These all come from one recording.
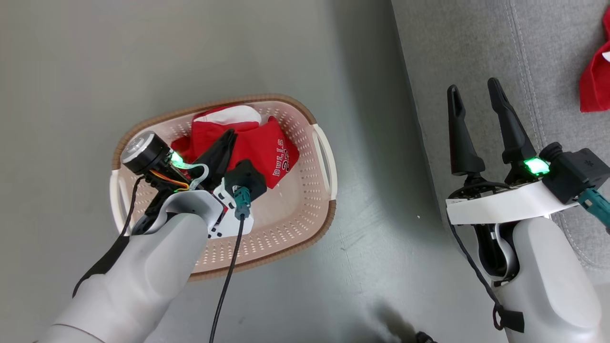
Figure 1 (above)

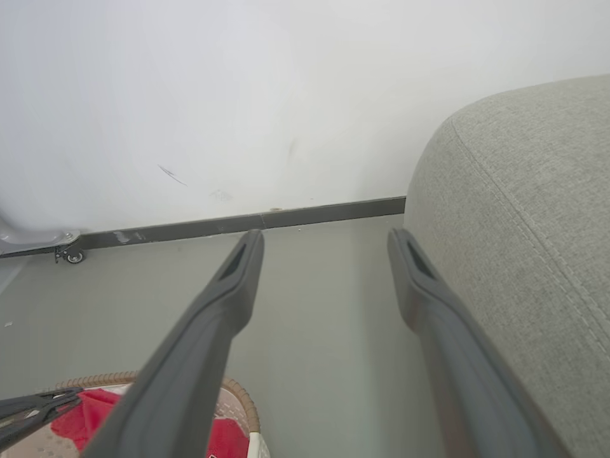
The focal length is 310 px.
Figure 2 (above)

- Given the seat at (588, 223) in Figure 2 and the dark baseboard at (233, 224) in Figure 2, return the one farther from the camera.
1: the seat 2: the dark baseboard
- 2
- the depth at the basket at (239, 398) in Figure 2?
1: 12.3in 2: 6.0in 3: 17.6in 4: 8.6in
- 1
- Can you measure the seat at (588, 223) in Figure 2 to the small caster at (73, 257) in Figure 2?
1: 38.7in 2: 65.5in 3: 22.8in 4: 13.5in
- 1
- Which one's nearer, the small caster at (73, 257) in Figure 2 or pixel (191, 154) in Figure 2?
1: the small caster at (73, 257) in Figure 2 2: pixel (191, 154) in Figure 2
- 2
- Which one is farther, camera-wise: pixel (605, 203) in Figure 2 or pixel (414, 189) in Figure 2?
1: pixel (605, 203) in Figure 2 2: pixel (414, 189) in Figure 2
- 2
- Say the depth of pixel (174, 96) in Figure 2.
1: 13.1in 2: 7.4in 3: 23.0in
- 3
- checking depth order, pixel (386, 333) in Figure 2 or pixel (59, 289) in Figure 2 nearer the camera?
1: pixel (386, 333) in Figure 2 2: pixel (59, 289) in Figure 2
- 1
